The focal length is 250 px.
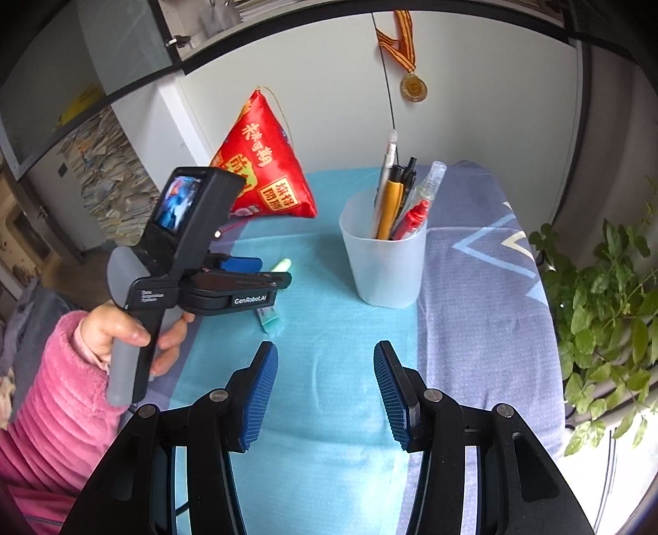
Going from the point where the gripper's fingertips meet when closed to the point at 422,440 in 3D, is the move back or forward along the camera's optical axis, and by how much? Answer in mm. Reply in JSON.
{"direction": "back", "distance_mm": 67}

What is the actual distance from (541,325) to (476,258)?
107mm

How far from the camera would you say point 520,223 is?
24.50 inches

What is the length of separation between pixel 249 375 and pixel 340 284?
192 millimetres

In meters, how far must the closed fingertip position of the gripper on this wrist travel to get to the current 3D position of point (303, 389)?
0.104

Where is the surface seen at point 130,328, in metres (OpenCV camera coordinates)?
(-0.120, 0.029, 0.119)

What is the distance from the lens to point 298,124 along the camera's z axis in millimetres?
544

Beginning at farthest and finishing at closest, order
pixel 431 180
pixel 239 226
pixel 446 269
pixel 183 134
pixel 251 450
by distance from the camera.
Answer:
pixel 183 134, pixel 239 226, pixel 446 269, pixel 251 450, pixel 431 180

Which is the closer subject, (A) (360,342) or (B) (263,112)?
(A) (360,342)

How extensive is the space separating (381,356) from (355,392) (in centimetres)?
11.2

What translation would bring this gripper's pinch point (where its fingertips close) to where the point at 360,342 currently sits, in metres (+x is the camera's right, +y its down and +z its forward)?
(0.030, 0.020, 0.099)

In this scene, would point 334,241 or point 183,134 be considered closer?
point 334,241

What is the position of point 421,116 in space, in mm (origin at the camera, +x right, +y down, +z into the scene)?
(220, -384, 470)

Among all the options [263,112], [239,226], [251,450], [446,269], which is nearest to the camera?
[251,450]

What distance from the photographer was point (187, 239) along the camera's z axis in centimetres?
14.3

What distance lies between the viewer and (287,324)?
10.15 inches

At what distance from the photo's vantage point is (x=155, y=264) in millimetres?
143

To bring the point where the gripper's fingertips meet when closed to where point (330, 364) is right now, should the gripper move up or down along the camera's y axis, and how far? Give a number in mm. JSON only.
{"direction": "down", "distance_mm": 38}

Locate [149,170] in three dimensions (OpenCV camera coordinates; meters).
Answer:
(-0.589, -0.367, 0.635)

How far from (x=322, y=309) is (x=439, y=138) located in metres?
0.528

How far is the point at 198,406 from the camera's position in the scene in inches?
2.67

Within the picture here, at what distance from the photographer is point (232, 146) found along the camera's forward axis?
29.6 cm

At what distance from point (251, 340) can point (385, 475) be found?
0.184m

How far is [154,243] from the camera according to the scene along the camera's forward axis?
0.508 ft

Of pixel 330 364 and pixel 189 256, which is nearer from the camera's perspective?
pixel 189 256

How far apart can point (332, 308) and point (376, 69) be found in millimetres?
516

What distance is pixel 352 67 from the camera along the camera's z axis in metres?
0.405
